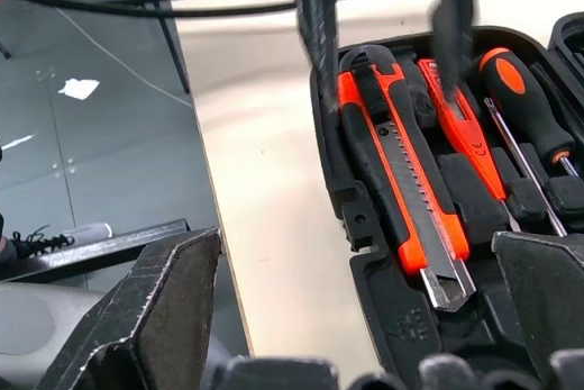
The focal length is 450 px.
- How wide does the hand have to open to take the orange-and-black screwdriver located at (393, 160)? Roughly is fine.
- Best guess: 3cm.
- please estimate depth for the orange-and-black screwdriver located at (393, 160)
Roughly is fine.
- Roughly 21cm.
